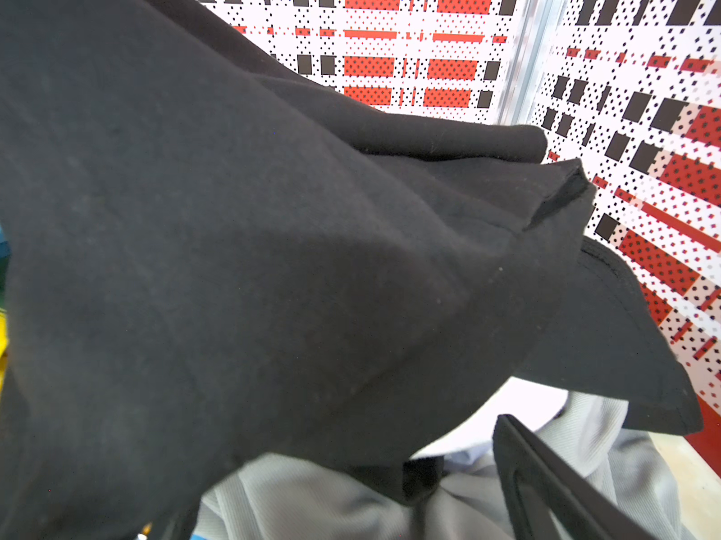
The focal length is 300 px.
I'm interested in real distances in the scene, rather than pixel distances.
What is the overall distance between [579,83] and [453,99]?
148mm

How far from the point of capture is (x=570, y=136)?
353mm

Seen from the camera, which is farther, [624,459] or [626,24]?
[626,24]

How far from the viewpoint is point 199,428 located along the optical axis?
60 millimetres

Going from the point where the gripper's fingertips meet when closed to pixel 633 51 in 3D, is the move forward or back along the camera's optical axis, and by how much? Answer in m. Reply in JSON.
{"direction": "forward", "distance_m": 0.182}

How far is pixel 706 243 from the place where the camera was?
23.4 cm

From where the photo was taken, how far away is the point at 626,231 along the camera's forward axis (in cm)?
29.5

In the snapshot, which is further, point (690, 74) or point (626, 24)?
point (626, 24)

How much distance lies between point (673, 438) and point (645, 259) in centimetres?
14.3

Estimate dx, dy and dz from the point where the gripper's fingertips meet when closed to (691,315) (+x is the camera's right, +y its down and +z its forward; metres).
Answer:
(0.268, -0.014, 0.152)

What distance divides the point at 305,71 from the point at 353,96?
7.1 cm

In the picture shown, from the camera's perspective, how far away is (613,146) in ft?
0.992

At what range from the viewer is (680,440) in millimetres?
210

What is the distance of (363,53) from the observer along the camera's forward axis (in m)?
0.390

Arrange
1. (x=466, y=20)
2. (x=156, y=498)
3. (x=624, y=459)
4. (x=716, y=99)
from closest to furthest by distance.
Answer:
(x=156, y=498) → (x=624, y=459) → (x=716, y=99) → (x=466, y=20)

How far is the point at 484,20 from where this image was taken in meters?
0.377

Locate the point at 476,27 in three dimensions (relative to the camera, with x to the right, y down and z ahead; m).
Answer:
(0.147, -0.289, 0.381)

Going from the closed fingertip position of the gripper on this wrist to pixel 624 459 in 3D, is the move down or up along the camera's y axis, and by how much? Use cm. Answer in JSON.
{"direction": "down", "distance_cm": 5.8}

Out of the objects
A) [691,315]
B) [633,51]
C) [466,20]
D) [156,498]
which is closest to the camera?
[156,498]

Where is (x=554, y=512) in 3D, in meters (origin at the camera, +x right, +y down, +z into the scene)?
(0.043, 0.051, 0.069)

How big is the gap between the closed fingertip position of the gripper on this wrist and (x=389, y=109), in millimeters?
431

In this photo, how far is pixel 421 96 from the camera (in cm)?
42.5

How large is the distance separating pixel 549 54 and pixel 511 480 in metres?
0.462

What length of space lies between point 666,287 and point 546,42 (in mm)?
295

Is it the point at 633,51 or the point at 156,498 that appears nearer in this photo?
the point at 156,498

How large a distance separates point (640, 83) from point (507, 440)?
0.347 meters

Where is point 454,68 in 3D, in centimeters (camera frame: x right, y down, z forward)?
(12.6, -25.5, 40.6)
